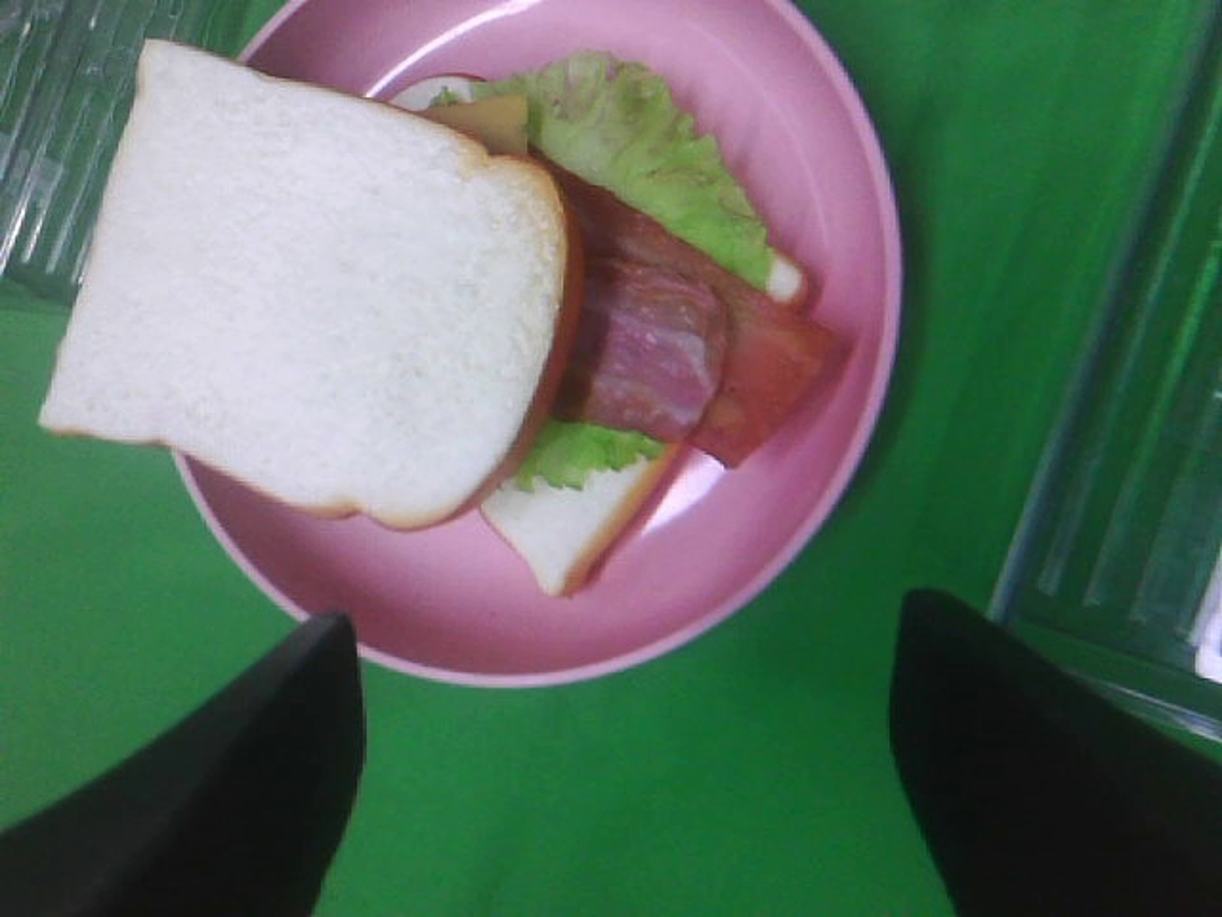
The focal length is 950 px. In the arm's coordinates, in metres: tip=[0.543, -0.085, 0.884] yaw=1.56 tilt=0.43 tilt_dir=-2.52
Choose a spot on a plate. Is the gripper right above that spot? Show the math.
Plate: pixel (443, 602)
Where the gripper would land: (730, 534)
Gap right in the picture: about -0.081 m
Gap up in the picture: about -0.023 m
Picture right, in the arm's axes = (cos(yaw), sin(yaw)) = (cos(1.56), sin(1.56)) = (0.011, 1.000)
Picture up, in the arm's axes = (-sin(yaw), cos(yaw)) = (-1.000, 0.011)
Move = gap right * picture right + gap up * picture up = -0.081 * (0.011, 1.000) + (-0.023) * (-1.000, 0.011) = (0.022, -0.081) m
Goal = tip + move = (0.543, -0.085) + (0.022, -0.081) = (0.565, -0.166) m
Distance to move = sqrt(0.022^2 + (-0.081)^2) = 0.084 m
Lined up (within 0.02 m)? 0.084 >= 0.02, so no
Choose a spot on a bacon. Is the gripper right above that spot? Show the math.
Bacon: pixel (778, 348)
Where the gripper would land: (730, 534)
Gap right in the picture: about 0.012 m
Gap up in the picture: about 0.048 m
Picture right, in the arm's axes = (cos(yaw), sin(yaw)) = (cos(1.56), sin(1.56)) = (0.011, 1.000)
Picture up, in the arm's axes = (-sin(yaw), cos(yaw)) = (-1.000, 0.011)
Move = gap right * picture right + gap up * picture up = 0.012 * (0.011, 1.000) + 0.048 * (-1.000, 0.011) = (-0.048, 0.013) m
Goal = tip + move = (0.543, -0.085) + (-0.048, 0.013) = (0.495, -0.072) m
Distance to move = sqrt((-0.048)^2 + 0.013^2) = 0.050 m
Lined up (within 0.02 m)? 0.050 >= 0.02, so no
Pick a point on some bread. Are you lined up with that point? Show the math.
Bread: pixel (325, 310)
Where the gripper would land: (730, 534)
Gap right in the picture: about -0.097 m
Gap up in the picture: about 0.056 m
Picture right, in the arm's axes = (cos(yaw), sin(yaw)) = (cos(1.56), sin(1.56)) = (0.011, 1.000)
Picture up, in the arm's axes = (-sin(yaw), cos(yaw)) = (-1.000, 0.011)
Move = gap right * picture right + gap up * picture up = -0.097 * (0.011, 1.000) + 0.056 * (-1.000, 0.011) = (-0.057, -0.096) m
Goal = tip + move = (0.543, -0.085) + (-0.057, -0.096) = (0.486, -0.181) m
Distance to move = sqrt((-0.057)^2 + (-0.096)^2) = 0.112 m
Lined up (within 0.02 m)? 0.112 >= 0.02, so no
